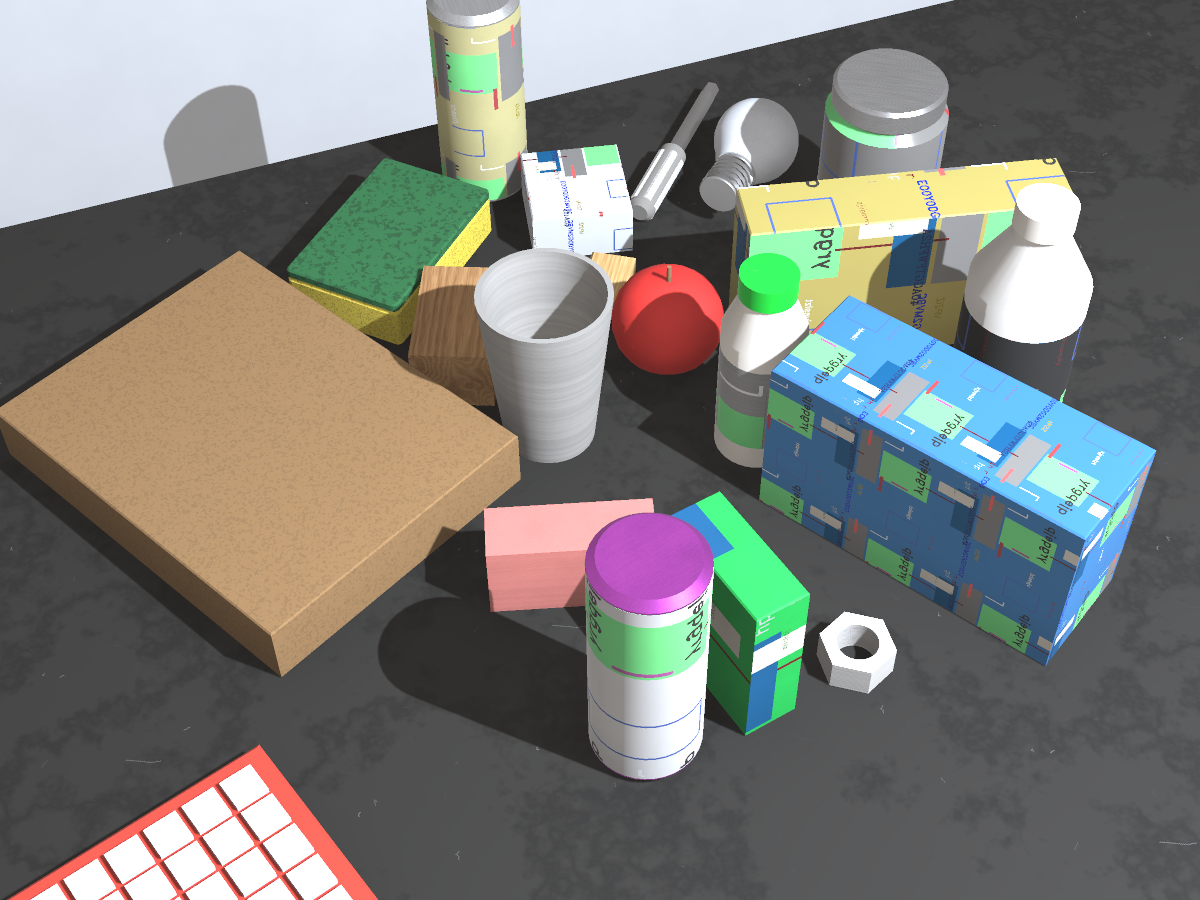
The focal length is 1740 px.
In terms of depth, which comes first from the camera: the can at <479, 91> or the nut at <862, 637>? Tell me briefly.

I'd say the nut.

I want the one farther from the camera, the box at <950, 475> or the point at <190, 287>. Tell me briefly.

The point at <190, 287> sits farther back.

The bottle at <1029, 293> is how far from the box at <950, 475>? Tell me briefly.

11 cm

